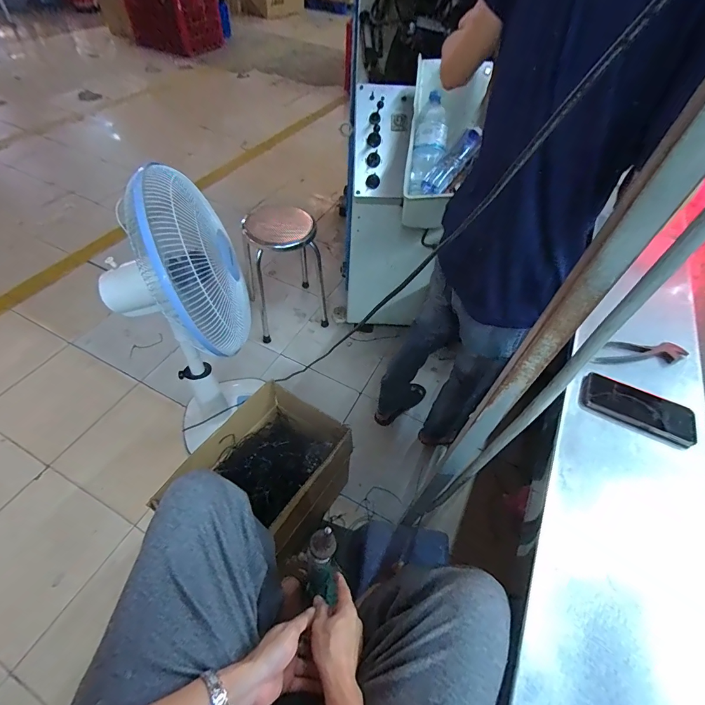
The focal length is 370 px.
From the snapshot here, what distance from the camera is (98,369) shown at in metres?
1.567

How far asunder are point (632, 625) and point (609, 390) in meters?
0.352

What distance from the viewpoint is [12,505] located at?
3.958 feet

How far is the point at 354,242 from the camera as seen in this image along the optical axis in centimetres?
133.9

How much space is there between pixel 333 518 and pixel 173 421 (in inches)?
29.27

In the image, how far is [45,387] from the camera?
4.898 ft

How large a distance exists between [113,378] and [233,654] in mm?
1412

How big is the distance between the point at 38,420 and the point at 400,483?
1363 mm

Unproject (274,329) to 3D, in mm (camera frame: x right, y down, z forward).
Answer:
(-368, -110, 1760)

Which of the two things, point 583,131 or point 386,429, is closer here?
point 583,131

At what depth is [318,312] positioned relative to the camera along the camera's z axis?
1.801m

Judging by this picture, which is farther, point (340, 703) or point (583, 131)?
point (583, 131)

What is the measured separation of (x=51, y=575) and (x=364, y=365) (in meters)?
1.256

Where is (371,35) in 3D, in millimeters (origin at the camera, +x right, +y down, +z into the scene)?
(66, -1085, 1275)

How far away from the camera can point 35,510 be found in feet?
4.001

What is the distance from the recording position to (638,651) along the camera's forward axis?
0.440 metres

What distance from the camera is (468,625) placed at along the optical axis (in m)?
0.441

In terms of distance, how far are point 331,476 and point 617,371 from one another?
72.4 centimetres

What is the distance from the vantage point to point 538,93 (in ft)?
1.705

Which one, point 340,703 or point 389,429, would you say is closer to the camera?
point 340,703

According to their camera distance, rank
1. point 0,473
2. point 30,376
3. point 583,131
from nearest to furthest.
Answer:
point 583,131, point 0,473, point 30,376

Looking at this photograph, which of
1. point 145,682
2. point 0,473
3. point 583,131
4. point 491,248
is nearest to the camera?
point 145,682

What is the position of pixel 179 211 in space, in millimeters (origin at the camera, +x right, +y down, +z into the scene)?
(-330, -269, 709)
